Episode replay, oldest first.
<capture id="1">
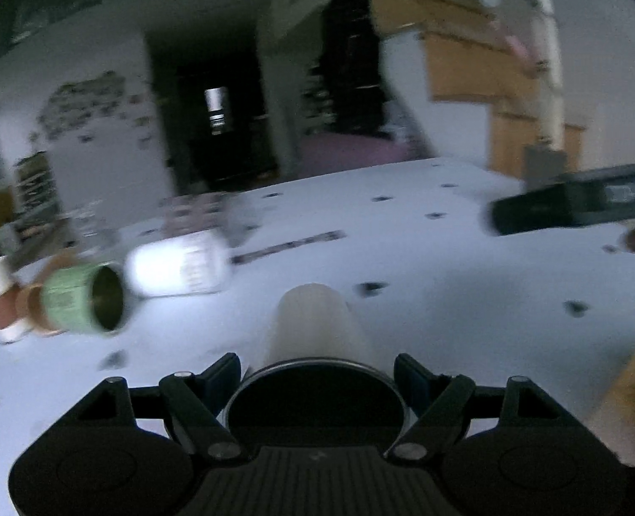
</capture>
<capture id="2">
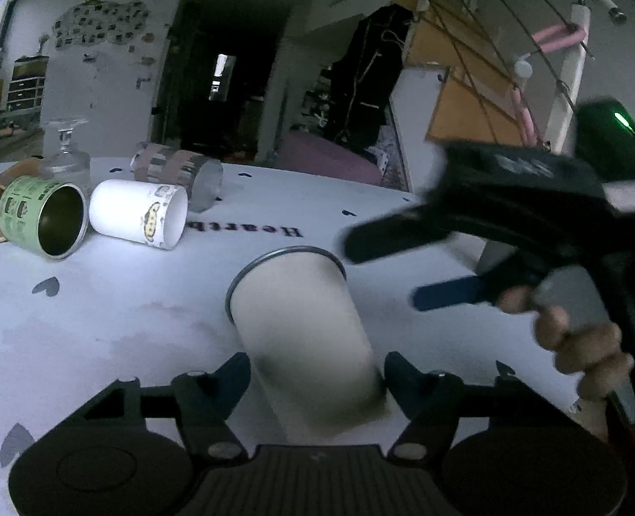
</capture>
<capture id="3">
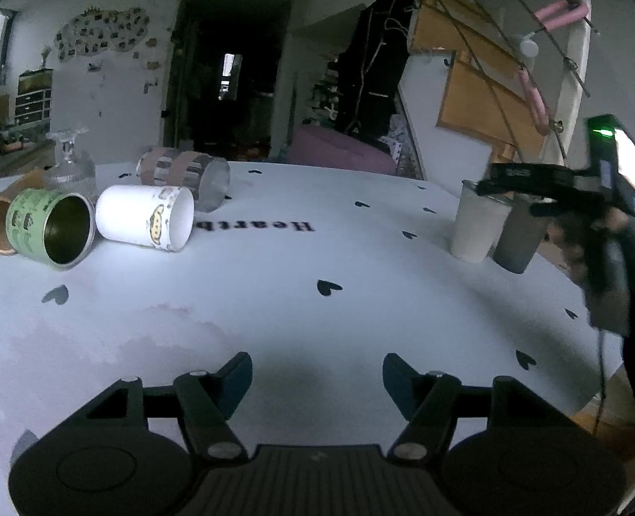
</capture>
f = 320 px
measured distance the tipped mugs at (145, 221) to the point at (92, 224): 6.7 cm
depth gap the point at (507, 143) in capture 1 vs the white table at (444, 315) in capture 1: 38.2 cm
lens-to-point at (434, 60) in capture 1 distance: 69.6 cm
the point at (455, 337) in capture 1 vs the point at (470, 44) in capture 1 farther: the point at (470, 44) in capture 1
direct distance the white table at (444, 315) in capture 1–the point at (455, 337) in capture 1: 2.6 cm
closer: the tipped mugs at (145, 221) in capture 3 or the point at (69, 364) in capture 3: the point at (69, 364) in capture 3
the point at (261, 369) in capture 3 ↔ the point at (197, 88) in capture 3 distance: 415.3 cm
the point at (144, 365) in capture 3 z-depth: 16.2 cm
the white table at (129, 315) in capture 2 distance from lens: 19.1 cm
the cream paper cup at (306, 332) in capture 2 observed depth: 13.3 cm
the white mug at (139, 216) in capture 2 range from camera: 24.4 cm
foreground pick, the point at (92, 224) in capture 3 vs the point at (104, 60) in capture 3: the point at (92, 224) in capture 3
